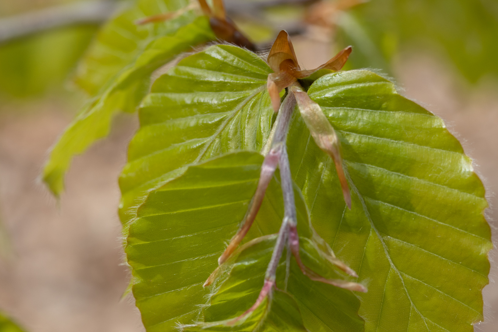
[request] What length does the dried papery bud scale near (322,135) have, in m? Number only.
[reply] 0.020
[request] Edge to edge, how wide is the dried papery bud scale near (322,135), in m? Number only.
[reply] 0.003
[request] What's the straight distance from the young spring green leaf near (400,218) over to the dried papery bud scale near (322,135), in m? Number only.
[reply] 0.020
